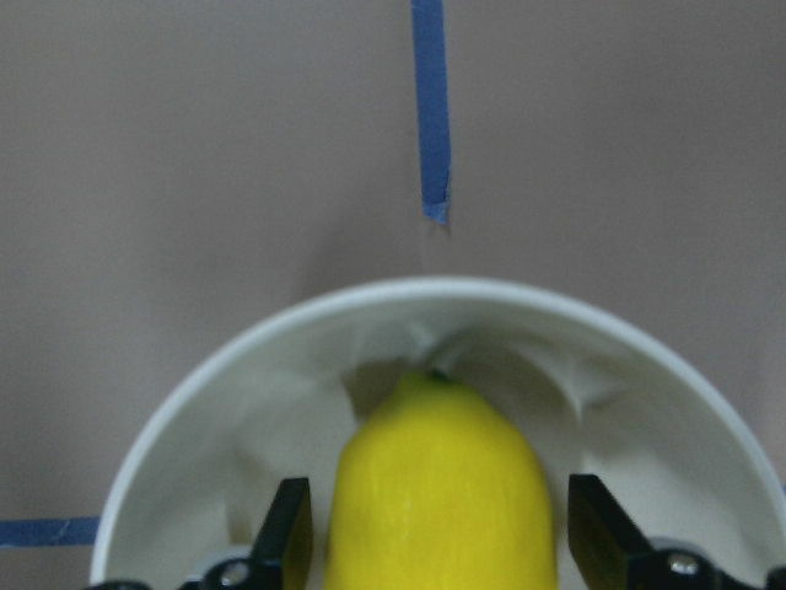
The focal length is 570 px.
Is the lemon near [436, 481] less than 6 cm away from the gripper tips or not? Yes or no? yes
